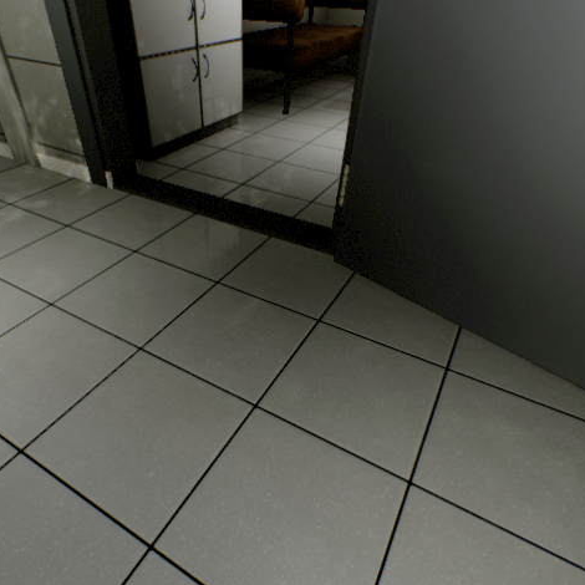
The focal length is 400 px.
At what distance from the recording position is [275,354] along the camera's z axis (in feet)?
4.79

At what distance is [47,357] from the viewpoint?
4.42 ft

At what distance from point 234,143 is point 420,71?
2.22m

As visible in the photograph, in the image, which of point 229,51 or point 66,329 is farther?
point 229,51

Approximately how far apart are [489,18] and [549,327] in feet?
3.06

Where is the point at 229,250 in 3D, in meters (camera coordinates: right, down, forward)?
(-0.33, -0.20, 2.02)

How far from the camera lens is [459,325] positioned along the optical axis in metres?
1.62

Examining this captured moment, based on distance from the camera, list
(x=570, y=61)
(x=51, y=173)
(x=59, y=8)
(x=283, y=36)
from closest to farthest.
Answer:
(x=570, y=61), (x=59, y=8), (x=51, y=173), (x=283, y=36)

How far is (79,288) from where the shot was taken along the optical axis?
1.69 meters

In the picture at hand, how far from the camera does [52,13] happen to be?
6.70 feet

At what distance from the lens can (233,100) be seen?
3541 mm

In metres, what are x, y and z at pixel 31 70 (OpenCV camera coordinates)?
(-1.55, -1.31, 2.34)

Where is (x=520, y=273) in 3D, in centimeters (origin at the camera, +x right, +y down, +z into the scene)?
(74, -5, 140)

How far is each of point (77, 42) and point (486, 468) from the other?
263 cm

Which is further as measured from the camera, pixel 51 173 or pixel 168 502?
pixel 51 173

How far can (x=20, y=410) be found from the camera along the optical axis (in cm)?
116

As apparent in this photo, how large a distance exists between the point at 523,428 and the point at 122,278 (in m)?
1.65

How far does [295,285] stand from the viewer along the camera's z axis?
5.96 feet

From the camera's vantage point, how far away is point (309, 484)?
1.07 meters

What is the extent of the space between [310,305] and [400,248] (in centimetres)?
42

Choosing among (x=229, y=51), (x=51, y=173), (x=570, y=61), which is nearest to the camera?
(x=570, y=61)

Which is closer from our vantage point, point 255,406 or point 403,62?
point 255,406

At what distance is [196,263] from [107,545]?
1274mm
